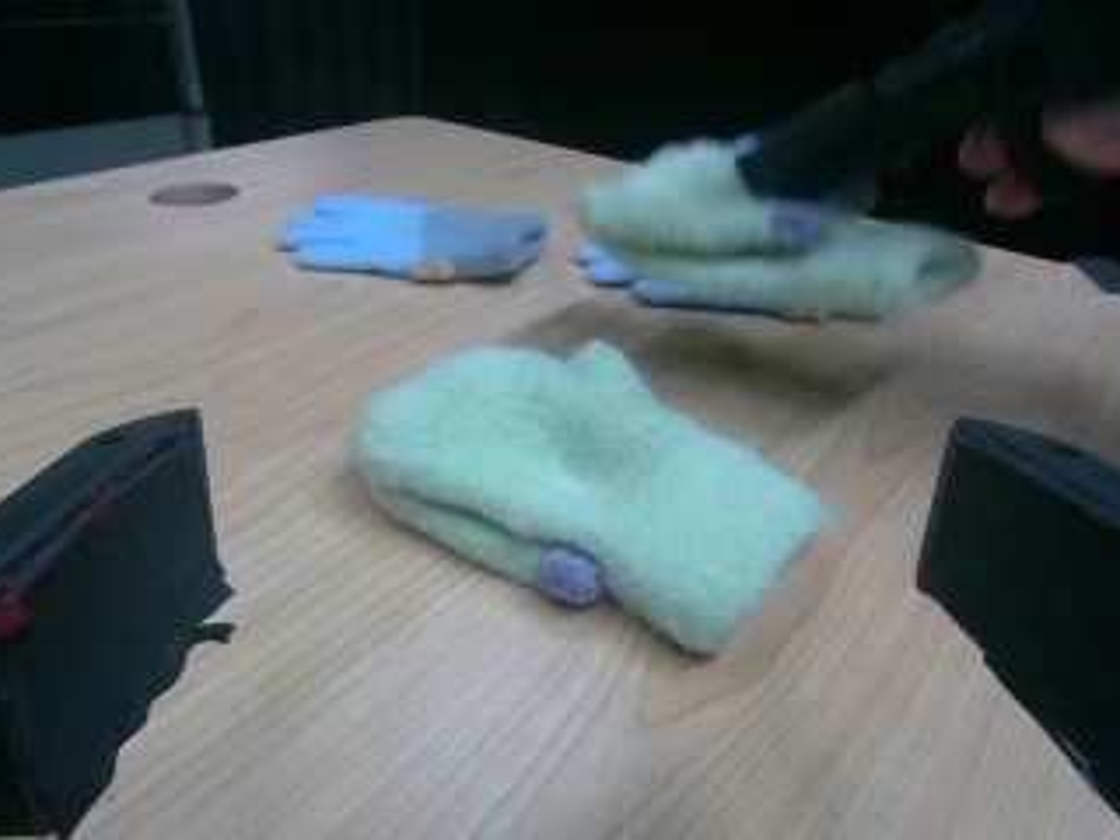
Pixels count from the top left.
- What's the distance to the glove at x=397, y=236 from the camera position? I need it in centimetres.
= 36.2
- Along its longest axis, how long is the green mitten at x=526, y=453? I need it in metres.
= 0.105
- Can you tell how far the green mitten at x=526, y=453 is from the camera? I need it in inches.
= 7.6
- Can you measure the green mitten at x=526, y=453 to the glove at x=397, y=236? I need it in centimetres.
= 20.1
